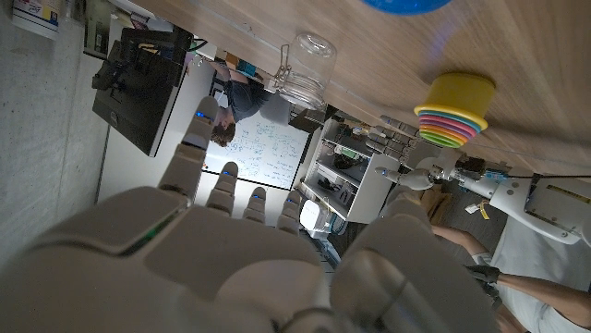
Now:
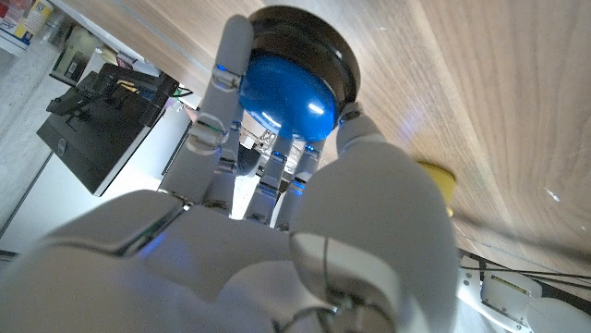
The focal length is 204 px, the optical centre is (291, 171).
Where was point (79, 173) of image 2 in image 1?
[134, 139]
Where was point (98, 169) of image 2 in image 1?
[146, 134]
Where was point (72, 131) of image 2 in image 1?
[117, 103]
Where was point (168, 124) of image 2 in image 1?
[193, 80]
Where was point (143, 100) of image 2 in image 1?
[165, 60]
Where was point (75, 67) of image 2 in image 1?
[100, 40]
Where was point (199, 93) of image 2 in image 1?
[213, 42]
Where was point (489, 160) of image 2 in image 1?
[535, 52]
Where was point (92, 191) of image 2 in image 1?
[148, 154]
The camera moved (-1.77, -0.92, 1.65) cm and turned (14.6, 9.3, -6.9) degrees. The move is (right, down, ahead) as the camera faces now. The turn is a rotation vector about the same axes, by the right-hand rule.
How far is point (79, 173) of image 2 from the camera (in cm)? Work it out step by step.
Same point in image 1: (134, 139)
Lens distortion: small
Without the rotation = (134, 139) rotated by (-14.6, -9.3, 6.9) degrees = (80, 167)
Disparity in y = 167 − 173 = -6 px, too small to triangulate
Depth by eye ≈ 76.2 cm
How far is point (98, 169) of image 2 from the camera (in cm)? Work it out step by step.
Same point in image 1: (146, 134)
Lens distortion: small
Without the rotation = (146, 134) rotated by (-14.6, -9.3, 6.9) degrees = (97, 164)
Disparity in y = 164 − 169 = -5 px, too small to triangulate
Depth by eye ≈ 74.2 cm
